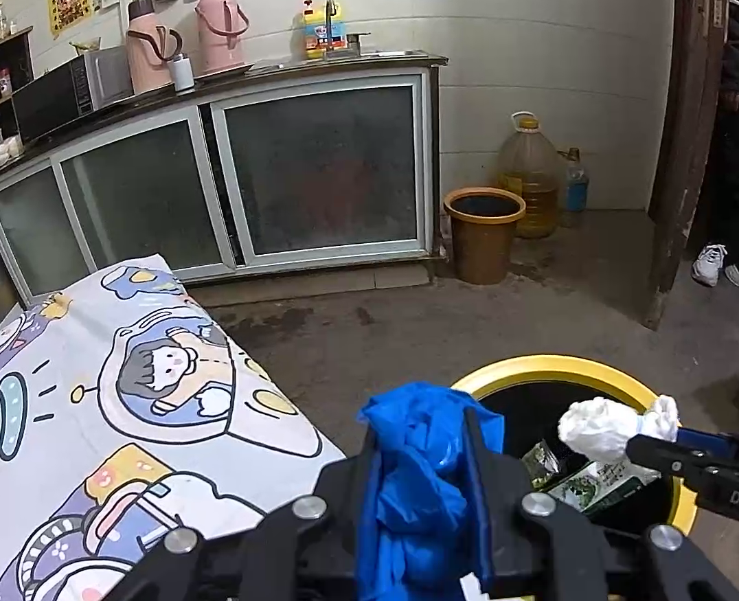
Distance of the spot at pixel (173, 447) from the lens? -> About 32.4 centimeters
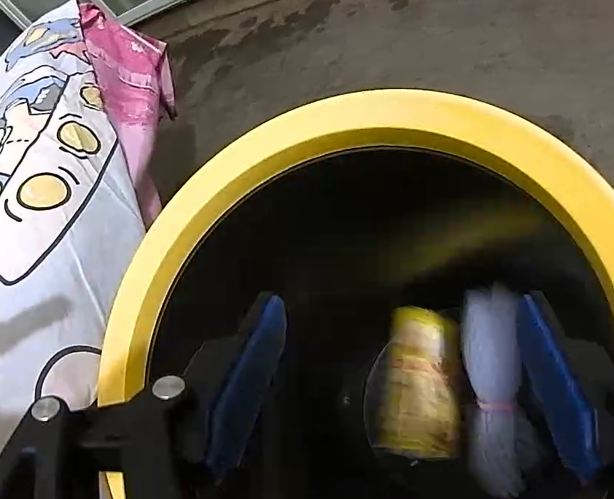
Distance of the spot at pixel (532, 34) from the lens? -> About 71.8 centimeters
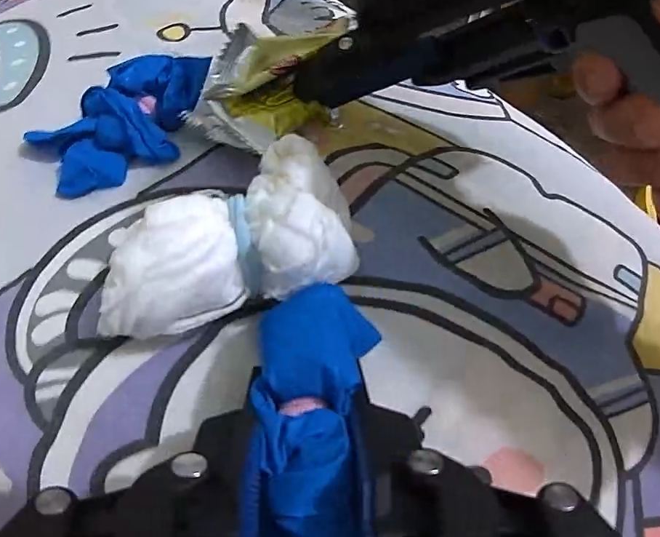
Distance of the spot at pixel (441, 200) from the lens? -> About 18.3 centimeters
